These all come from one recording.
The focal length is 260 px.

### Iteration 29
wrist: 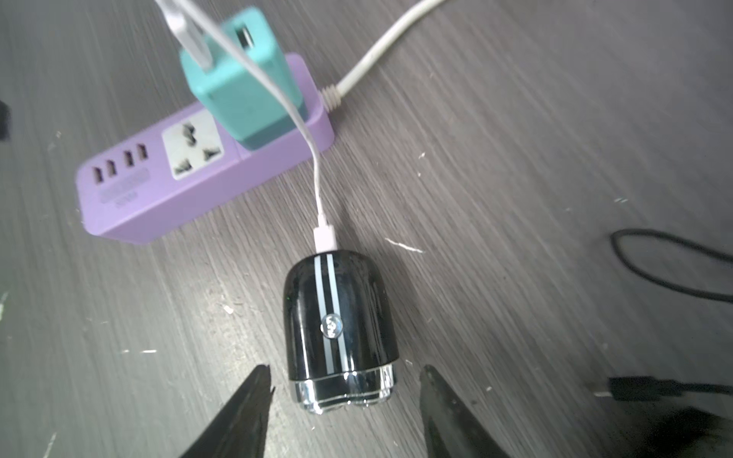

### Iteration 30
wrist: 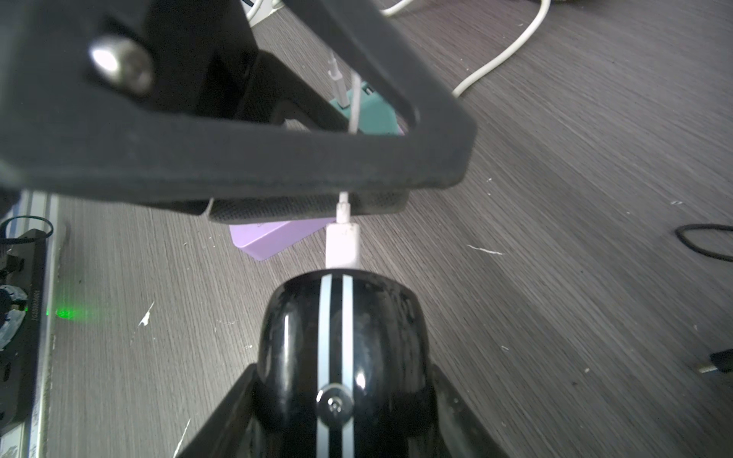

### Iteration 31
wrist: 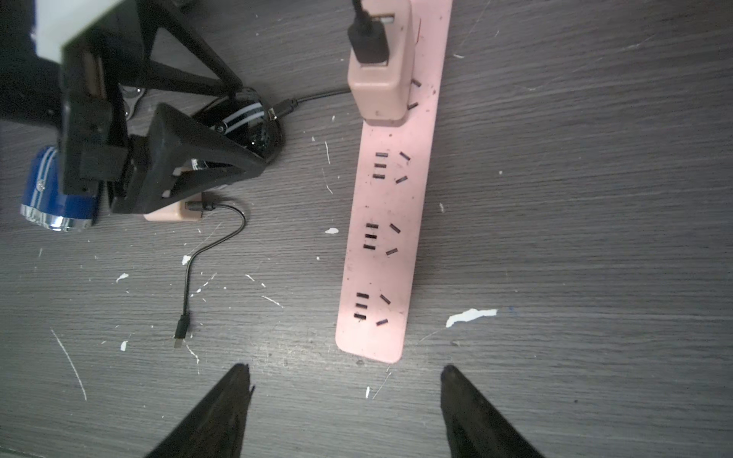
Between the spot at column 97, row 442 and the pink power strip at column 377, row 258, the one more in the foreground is the pink power strip at column 377, row 258.
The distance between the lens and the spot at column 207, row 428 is 66 mm.
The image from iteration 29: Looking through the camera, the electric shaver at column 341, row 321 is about 119 mm away.
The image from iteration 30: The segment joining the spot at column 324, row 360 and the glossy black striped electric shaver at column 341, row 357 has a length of 4 mm.
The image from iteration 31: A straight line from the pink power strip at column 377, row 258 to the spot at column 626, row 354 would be 158 mm long.
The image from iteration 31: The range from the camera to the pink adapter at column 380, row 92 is 123 mm.
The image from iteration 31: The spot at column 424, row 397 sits 181 mm from the camera.
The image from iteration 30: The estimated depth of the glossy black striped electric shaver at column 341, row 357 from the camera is 64 mm.
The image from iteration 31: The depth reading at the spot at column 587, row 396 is 157 mm.
